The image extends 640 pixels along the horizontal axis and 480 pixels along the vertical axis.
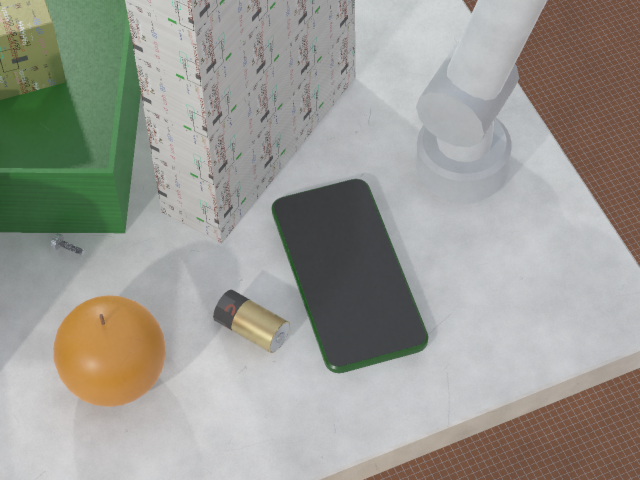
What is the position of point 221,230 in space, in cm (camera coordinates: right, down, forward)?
(-7.3, -0.7, 127.0)

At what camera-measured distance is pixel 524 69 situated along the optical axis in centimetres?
237.1

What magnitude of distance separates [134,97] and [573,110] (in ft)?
3.638

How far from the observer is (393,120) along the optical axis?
1347 millimetres

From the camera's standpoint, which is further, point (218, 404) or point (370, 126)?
point (370, 126)

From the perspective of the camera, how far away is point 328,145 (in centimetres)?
133.4

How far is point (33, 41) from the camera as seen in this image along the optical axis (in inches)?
52.17

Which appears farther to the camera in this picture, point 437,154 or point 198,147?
point 437,154

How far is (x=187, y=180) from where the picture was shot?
1239 millimetres

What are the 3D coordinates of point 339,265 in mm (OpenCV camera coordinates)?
(14, 19, 1258)

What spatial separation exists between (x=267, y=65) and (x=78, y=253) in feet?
0.676

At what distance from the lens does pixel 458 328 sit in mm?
1234

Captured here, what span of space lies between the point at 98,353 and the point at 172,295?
0.119 meters

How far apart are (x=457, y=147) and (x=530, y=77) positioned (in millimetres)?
1125

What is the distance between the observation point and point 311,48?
1.267 meters

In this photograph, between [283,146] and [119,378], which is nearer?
[119,378]

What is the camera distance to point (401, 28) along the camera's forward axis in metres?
1.403
